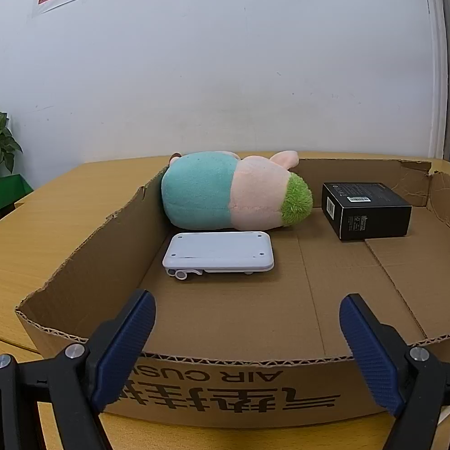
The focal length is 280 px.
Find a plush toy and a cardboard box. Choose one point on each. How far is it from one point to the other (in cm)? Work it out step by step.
Plush toy: pixel (208, 189), depth ≈ 31.2 cm
Cardboard box: pixel (238, 349), depth ≈ 18.9 cm
Offset in the image plane ≈ 13.3 cm
Depth offset = 31.2 − 18.9 = 12.3 cm
Total distance = √(offset in the image plane² + depth offset²) = √(13.3² + 12.3²) = 18.1 cm
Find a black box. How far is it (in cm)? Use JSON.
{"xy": [359, 210], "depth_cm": 31.3}
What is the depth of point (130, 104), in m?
0.798
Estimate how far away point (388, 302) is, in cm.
22.4
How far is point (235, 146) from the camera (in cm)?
86.9
